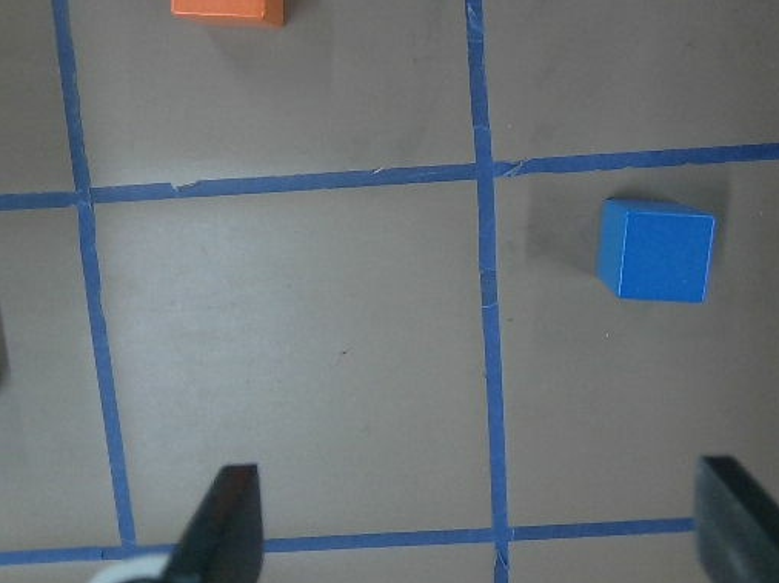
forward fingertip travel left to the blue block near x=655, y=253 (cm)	22.6
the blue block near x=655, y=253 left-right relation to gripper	right
